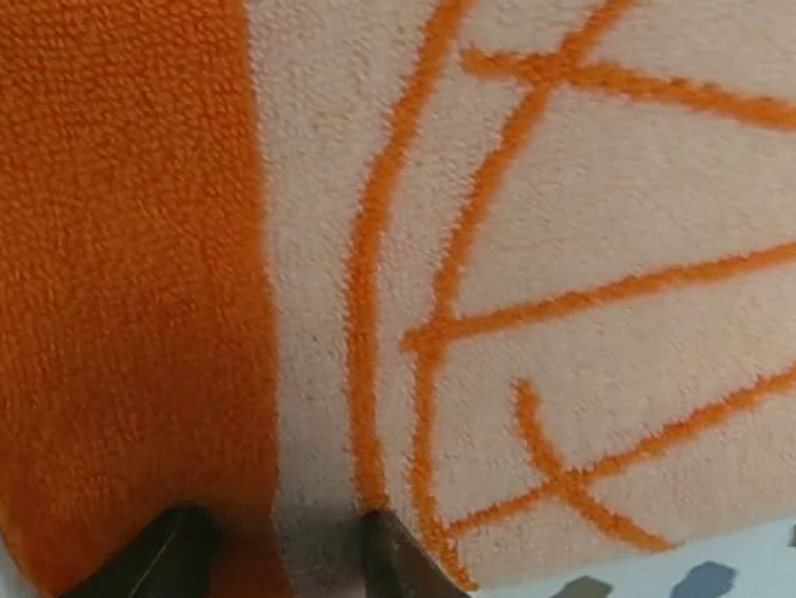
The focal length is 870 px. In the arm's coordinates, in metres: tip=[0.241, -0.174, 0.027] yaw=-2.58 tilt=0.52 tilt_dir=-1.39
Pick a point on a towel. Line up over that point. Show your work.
Towel: pixel (539, 201)
Spot straight below the gripper: (269, 498)
Offset right in the picture ~ 0.047 m
Offset up in the picture ~ 0.053 m
Picture right, in the arm's axes = (cos(yaw), sin(yaw)) = (cos(-2.58), sin(-2.58)) = (-0.846, -0.533)
Picture up, in the arm's axes = (-sin(yaw), cos(yaw)) = (0.533, -0.846)
Move = offset right * picture right + offset up * picture up = 0.047 * (-0.846, -0.533) + 0.053 * (0.533, -0.846) = (-0.012, -0.070) m
Goal = tip + move = (0.241, -0.174) + (-0.012, -0.070) = (0.229, -0.244) m
Distance to move = sqrt((-0.012)**2 + (-0.070)**2) = 0.071 m
Lined up to begin with (within 0.02 m)? 0.071 >= 0.02, so no
